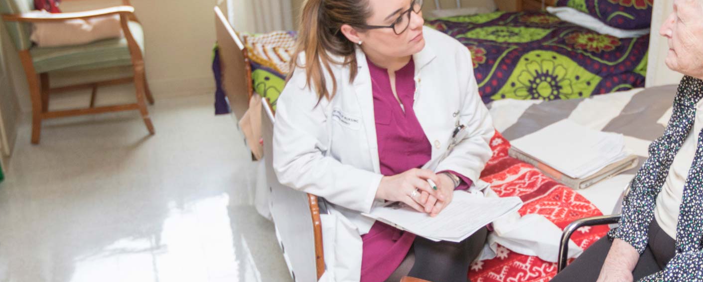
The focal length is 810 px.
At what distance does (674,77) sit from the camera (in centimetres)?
296

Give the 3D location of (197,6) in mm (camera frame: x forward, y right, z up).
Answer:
(4729, -894, 776)

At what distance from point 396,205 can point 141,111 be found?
248 cm

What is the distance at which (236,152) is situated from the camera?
3.79 meters

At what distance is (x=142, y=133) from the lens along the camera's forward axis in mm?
4143

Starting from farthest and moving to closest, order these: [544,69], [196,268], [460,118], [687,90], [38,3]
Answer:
[38,3] → [544,69] → [196,268] → [460,118] → [687,90]

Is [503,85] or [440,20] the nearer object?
[503,85]

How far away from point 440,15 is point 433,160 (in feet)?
10.2

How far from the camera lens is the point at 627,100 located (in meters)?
2.78

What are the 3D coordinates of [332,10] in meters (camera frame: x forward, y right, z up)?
(1.83, -0.04, 0.29)

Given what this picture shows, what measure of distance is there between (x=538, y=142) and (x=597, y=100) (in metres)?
0.54

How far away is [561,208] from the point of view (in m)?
1.97

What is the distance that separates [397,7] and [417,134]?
309 mm

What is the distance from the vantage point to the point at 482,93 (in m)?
3.20

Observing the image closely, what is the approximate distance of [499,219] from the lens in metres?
1.86

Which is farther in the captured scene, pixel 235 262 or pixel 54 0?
pixel 54 0

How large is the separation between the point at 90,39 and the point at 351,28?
8.30 feet

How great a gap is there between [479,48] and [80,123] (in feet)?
7.22

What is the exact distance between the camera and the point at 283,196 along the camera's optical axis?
6.90 ft

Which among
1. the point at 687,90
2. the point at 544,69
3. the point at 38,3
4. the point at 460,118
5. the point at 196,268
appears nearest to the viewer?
the point at 687,90

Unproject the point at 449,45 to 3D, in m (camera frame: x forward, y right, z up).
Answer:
(1.96, 0.24, 0.23)

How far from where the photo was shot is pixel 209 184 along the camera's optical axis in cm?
344

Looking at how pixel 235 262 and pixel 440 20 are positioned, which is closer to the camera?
pixel 235 262
